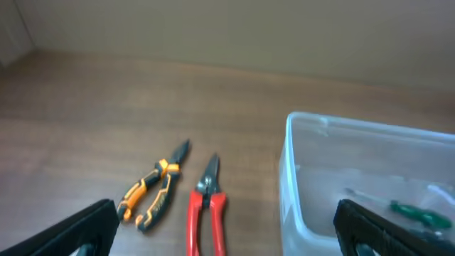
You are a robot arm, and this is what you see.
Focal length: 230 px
Input: A puck slides from the green screwdriver located at (434, 220) horizontally toward the left border of the image. Will it go over the image's central vertical line?
(A) yes
(B) no
Output: (A)
Input: As a diptych made by cutting this image in two, which panel shows the part of the container located at (387, 161), right or left?
(A) right
(B) left
Output: (A)
